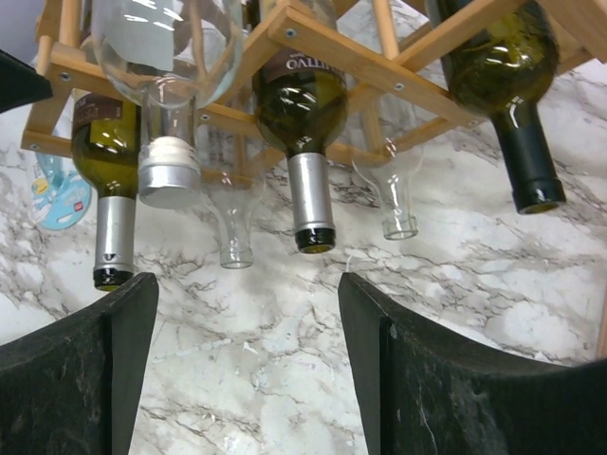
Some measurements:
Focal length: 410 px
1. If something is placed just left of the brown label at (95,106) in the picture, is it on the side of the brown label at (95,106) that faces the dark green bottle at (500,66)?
no
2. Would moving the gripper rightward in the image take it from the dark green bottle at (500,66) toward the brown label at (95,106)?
no
